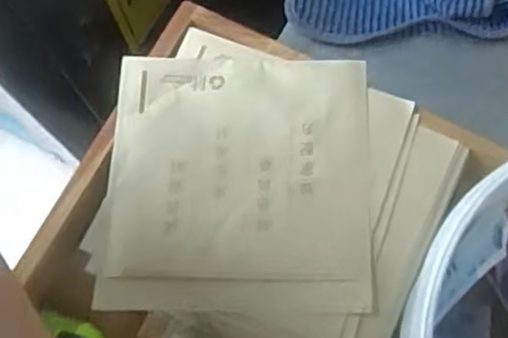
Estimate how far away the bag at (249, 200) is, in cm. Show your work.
Edges: (107, 184), (371, 184)
Actual size: about 17.5 cm
Size in the image = 371 - 107 = 264 px
Focal length: about 700 px
Depth = focal length * actual size / size in the image = 700 * 17.5 / 264 = 46.4 cm
